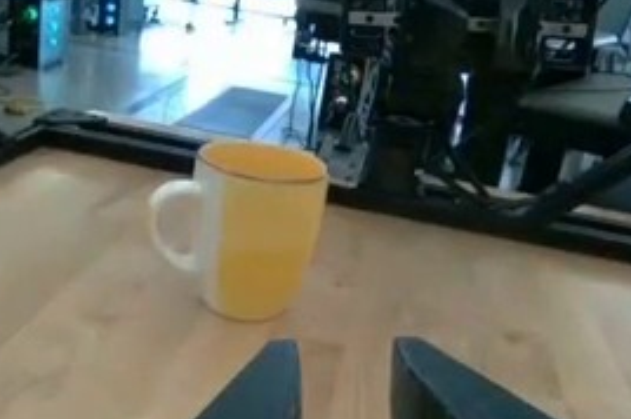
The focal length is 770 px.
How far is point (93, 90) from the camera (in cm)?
440.7
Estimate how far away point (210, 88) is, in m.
4.77
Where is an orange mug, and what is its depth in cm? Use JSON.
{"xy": [255, 187], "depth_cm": 46.0}
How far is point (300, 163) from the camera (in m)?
0.52
